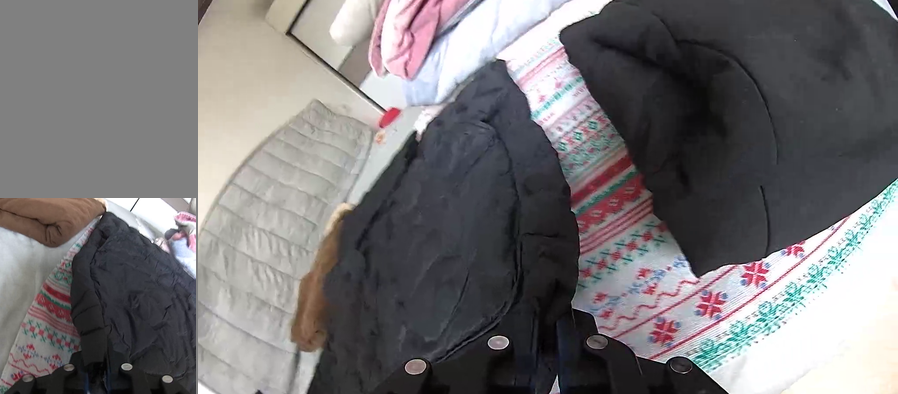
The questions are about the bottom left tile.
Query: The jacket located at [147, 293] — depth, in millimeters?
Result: Approximately 257 mm
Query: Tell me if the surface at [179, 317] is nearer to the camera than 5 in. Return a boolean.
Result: False
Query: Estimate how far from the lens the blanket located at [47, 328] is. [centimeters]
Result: Approximately 14.7 cm
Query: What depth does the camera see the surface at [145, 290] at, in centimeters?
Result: Approximately 26.0 cm
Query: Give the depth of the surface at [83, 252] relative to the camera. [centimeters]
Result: Approximately 23.8 cm
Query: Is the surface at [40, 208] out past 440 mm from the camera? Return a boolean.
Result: False
